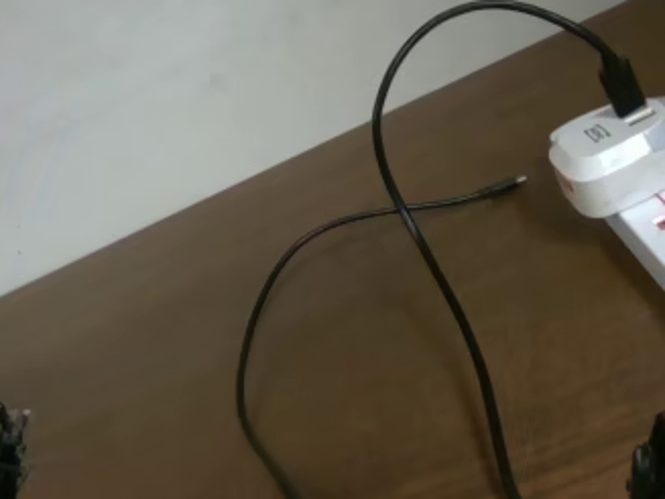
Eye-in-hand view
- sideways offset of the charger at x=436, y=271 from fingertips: Right by 5.8 centimeters
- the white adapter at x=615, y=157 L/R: Right
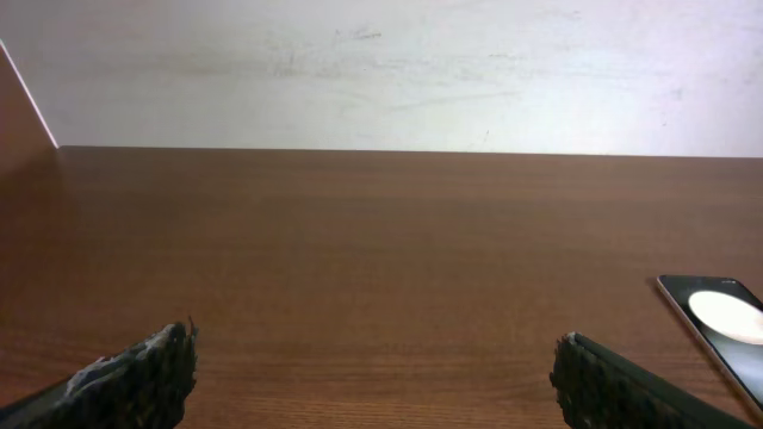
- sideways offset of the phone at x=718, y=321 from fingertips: Right by 27.1 centimeters
